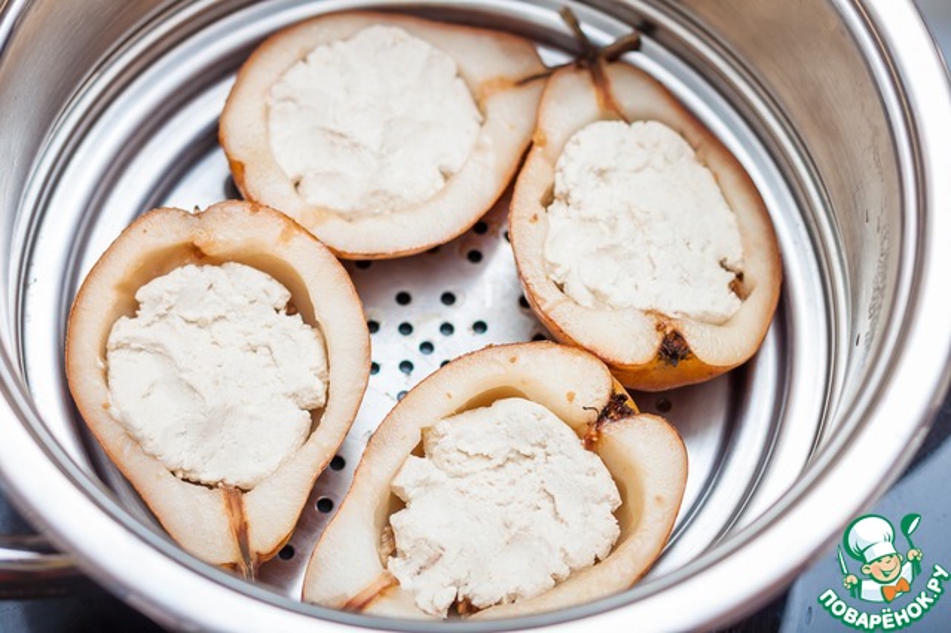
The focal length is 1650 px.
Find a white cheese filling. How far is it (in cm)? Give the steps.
Position in the image: (498, 508)
Edges: (388, 565), (599, 458)
Apparent size = √((599 − 388)² + (565 − 458)²) = 237 px
Actual size ≈ 5.7 cm
Depth = focal length × actual size ÷ apparent size = 1650 × 5.7 ÷ 237 = 39.7 cm
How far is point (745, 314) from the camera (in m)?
0.422
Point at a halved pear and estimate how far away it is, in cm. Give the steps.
Position in the image: (479, 387)
Edges: (318, 541), (669, 425)
Apparent size = √((669 − 318)² + (541 − 425)²) = 370 px
Actual size ≈ 8.9 cm
Depth = focal length × actual size ÷ apparent size = 1650 × 8.9 ÷ 370 = 39.7 cm
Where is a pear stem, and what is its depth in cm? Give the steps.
Position in the image: (592, 60)
Edges: (559, 14), (626, 118)
Apparent size = √((626 − 559)² + (118 − 14)²) = 124 px
Actual size ≈ 3.4 cm
Depth = focal length × actual size ÷ apparent size = 1650 × 3.4 ÷ 124 = 45.2 cm
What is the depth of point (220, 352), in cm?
41.0
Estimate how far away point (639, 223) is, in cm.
43.1
